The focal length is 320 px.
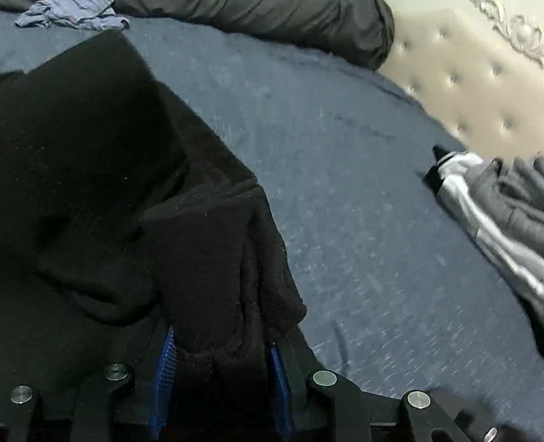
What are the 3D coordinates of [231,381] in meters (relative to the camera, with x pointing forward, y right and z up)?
(0.094, -0.012, -0.053)

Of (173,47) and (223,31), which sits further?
(223,31)

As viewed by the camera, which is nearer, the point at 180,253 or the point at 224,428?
the point at 180,253

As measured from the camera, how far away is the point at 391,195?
37.6 cm

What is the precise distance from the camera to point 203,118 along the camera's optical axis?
321 millimetres

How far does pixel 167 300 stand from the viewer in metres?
0.09

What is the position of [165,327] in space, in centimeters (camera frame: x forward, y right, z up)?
(9.6, -3.5, -3.6)

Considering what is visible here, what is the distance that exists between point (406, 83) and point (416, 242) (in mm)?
688

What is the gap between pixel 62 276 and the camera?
117 millimetres

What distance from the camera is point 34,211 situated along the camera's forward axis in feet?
0.36

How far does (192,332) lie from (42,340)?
7.4 centimetres

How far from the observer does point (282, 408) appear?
0.07m

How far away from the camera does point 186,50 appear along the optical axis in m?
0.47

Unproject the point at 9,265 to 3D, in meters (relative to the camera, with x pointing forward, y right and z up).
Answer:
(0.114, -0.128, -0.023)

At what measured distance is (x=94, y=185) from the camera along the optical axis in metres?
0.12

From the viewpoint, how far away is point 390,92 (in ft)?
2.41

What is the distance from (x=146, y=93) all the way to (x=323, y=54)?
788 mm

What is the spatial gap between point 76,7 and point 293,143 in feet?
1.61

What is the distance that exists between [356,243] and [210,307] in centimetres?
20.3

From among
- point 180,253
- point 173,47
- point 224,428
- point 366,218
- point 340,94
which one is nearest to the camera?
point 180,253

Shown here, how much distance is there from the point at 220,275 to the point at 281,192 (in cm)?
19.1

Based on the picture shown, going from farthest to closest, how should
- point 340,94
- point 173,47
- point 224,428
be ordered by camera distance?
point 340,94 > point 173,47 > point 224,428

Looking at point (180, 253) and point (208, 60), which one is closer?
point (180, 253)
